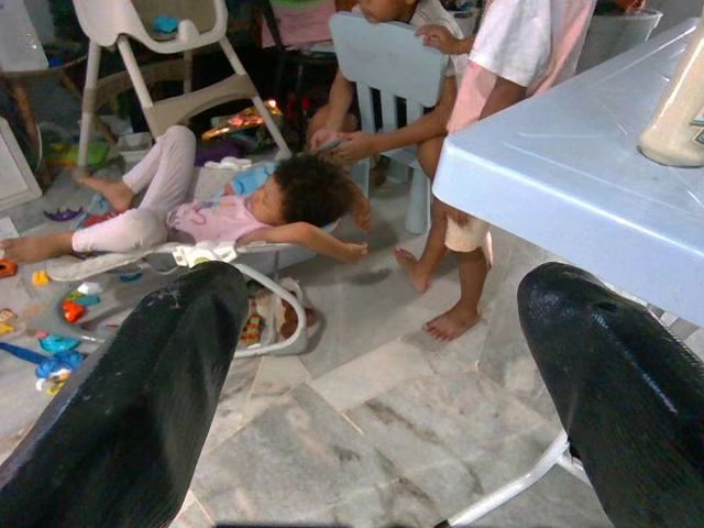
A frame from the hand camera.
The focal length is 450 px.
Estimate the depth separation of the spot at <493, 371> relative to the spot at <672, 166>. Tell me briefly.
The gap is 73.7 centimetres.
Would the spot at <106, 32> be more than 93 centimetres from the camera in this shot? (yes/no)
Yes
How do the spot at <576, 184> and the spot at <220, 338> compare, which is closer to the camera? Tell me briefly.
the spot at <220, 338>
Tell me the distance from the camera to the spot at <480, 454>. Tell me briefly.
Roughly 89.9 centimetres from the viewpoint.
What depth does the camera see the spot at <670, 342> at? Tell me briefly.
Roughly 6.6 centimetres.
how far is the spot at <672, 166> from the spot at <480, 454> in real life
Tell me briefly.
About 73.8 centimetres, straight-line.
